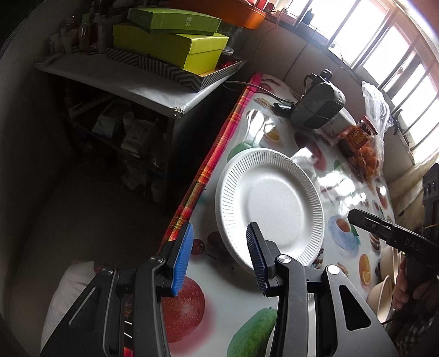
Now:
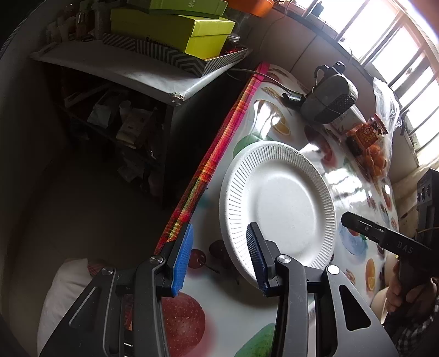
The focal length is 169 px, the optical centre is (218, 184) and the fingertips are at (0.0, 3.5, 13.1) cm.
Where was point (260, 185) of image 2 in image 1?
[251, 186]
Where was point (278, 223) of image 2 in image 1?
[267, 217]
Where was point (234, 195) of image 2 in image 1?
[227, 193]
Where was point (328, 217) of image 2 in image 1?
[315, 213]
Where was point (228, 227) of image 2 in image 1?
[223, 222]
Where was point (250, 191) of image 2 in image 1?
[241, 191]
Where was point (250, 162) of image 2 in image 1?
[241, 166]
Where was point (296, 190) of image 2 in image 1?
[284, 190]
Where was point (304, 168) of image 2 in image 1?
[291, 170]
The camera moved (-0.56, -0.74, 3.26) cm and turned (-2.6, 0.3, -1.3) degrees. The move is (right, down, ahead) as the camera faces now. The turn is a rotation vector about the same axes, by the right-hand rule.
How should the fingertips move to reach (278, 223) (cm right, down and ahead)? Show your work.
Same point in image 1: (267, 217)
Lens distortion: too large to triangulate
Depth by eye ≈ 16.9 cm
Right of the camera ≈ 6.5 cm
Down from the camera ≈ 4.2 cm
From the fingertips = (right, down, depth) − fingertips = (6.5, 4.2, 16.9) − (0.0, 3.5, 13.1) = (6.5, 0.7, 3.8) cm
Would the fingertips close on that exact spot? no
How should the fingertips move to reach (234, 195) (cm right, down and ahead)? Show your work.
Same point in image 1: (227, 193)
Lens distortion: small
Corrected for the turn = (227, 193) rotated by (2.6, -0.3, 1.3) degrees = (226, 186)
Disparity in y = 186 − 195 = -9 px, too small to triangulate
Depth by eye ≈ 14.9 cm
Right of the camera = (x − centre x) × depth / focal length = (234 − 218) × 14.9 / 169 = 1.4 cm
Down from the camera = (y − centre y) × depth / focal length = (195 − 184) × 14.9 / 169 = 1.0 cm
From the fingertips = (right, down, depth) − fingertips = (1.4, 1.0, 14.9) − (0.0, 3.5, 13.1) = (1.4, -2.5, 1.8) cm
Would the fingertips close on that exact spot? no
